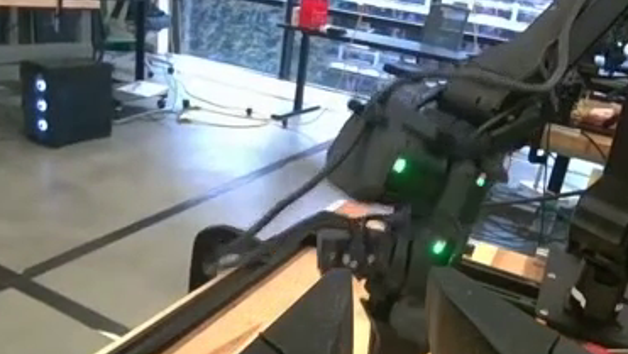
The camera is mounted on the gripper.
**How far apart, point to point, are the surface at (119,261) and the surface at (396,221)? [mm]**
approx. 2088 millimeters

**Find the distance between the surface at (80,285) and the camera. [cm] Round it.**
approx. 210 centimeters

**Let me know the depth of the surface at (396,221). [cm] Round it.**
approx. 42 centimeters

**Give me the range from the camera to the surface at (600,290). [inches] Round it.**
approx. 23 inches

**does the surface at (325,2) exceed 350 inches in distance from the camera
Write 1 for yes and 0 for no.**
0

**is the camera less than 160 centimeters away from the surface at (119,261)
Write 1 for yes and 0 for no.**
0

